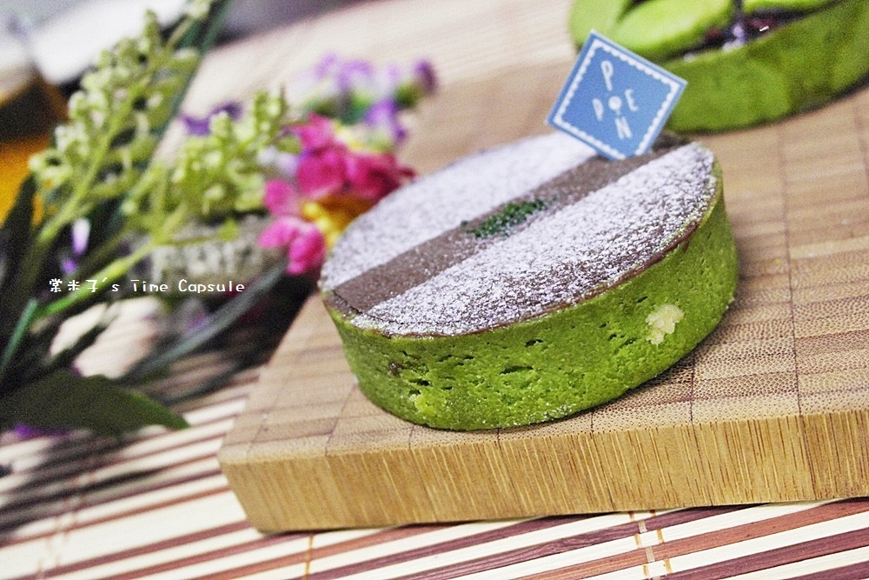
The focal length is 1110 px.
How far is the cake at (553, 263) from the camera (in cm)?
22.9
